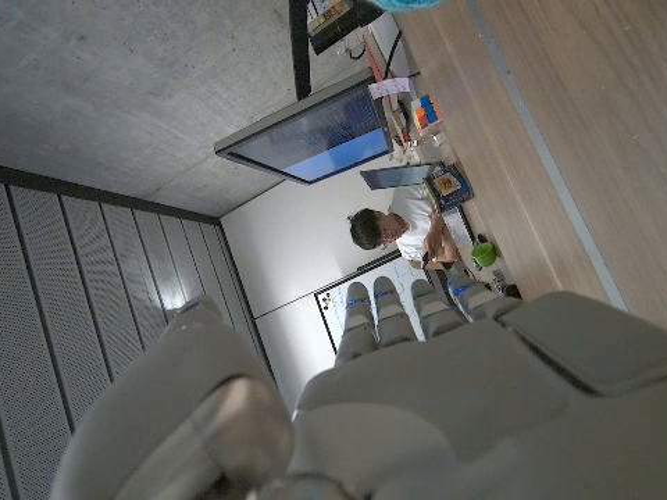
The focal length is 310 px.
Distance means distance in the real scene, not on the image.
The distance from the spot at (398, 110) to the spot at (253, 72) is 0.7 m.
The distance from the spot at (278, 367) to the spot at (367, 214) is 1.4 m.
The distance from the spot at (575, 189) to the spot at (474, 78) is 0.2 m.
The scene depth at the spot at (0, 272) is 1.2 m.
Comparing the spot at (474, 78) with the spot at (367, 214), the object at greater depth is the spot at (367, 214).
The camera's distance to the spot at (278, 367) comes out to 2.5 m.
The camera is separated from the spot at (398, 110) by 1.3 m.
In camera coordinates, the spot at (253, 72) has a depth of 1.4 m.
